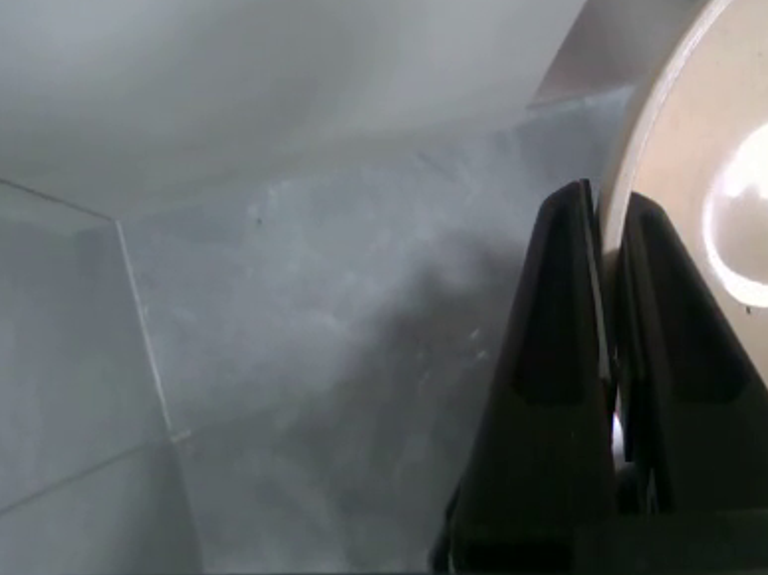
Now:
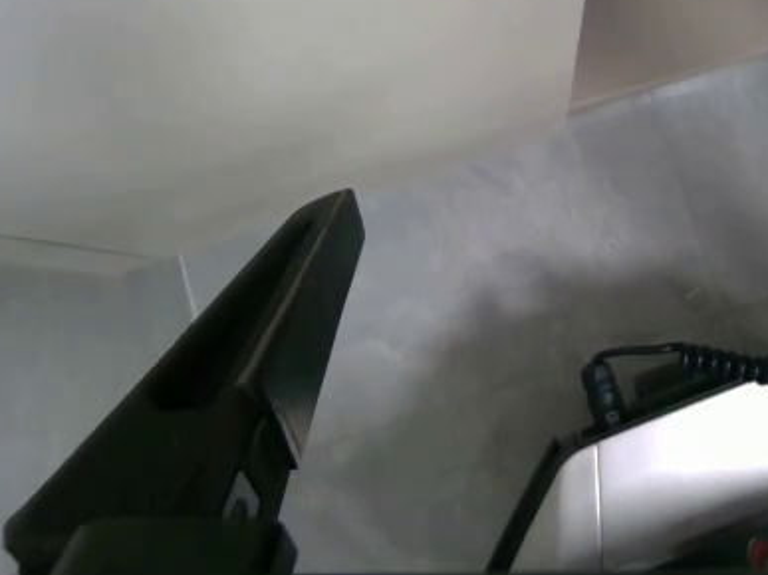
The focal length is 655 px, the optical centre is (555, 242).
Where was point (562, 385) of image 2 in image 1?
[497, 357]
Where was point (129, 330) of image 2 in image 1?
[80, 291]
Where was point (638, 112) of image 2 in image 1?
[571, 114]
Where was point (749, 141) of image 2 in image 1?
hidden
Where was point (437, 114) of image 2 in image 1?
[428, 98]
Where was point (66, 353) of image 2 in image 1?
[32, 307]
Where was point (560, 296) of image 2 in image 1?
[498, 276]
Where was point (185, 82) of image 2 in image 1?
[266, 48]
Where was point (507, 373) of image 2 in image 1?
[446, 345]
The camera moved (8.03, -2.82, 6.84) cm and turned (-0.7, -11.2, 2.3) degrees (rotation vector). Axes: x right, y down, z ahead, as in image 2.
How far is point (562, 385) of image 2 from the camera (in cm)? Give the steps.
Match in image 1: (497, 357)
Lens distortion: small
Without the rotation = (497, 357) rotated by (0.7, 11.2, -2.3) degrees = (630, 349)
Parallax in x = 630 − 562 = 68 px
Pixels from centre = 630 − 555 = 75 px
Depth = (focal length × move right − pixels from centre × move ahead) / parallax = (655 × 8.03 − 75 × 6.84) / 68 = (5259.65 − 513) / 68 = 4746.65 / 68 = 69.8 cm
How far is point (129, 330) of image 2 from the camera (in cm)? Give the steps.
Match in image 1: (80, 291)
Lens distortion: small
Without the rotation = (80, 291) rotated by (0.7, 11.2, -2.3) degrees = (255, 293)
Parallax in x = 255 − 129 = 126 px
Pixels from centre = 255 − 555 = -300 px
Depth = (focal length × move right − pixels from centre × move ahead) / parallax = (655 × 8.03 − (-300) × 6.84) / 126 = (5259.65 − (-2052)) / 126 = 7311.65 / 126 = 58.0 cm
